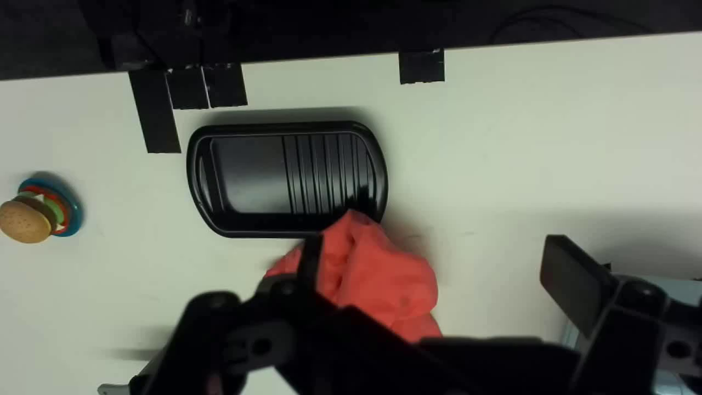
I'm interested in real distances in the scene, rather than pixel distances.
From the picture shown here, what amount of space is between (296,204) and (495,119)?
0.27 m

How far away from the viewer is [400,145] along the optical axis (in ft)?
1.61

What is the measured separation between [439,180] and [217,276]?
1.192ft

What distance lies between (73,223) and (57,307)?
0.649ft

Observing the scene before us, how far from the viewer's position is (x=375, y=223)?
1.629ft

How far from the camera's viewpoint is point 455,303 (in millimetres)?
567

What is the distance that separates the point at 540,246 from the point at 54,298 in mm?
772

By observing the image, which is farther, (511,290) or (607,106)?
(511,290)

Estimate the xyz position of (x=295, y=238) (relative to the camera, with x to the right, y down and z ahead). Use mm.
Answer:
(-77, 52, 537)

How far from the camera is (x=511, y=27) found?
3.433 ft

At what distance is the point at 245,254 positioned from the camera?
23.29 inches

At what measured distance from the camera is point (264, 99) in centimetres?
49.6

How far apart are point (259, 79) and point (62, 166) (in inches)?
13.02

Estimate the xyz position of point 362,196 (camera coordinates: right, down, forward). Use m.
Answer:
(0.011, -0.004, 0.519)

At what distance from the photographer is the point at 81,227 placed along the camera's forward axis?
0.61m

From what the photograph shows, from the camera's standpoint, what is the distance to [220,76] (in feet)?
1.62

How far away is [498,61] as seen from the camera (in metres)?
0.44

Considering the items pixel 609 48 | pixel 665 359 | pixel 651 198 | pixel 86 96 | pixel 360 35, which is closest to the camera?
pixel 665 359

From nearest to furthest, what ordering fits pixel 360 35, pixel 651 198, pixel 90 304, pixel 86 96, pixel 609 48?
pixel 609 48 → pixel 651 198 → pixel 86 96 → pixel 90 304 → pixel 360 35

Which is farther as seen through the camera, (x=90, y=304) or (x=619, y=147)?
(x=90, y=304)

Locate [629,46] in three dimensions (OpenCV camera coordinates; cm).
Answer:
(28.5, -15.8, 41.5)

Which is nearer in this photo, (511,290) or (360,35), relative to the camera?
(511,290)

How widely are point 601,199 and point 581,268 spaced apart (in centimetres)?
41.4
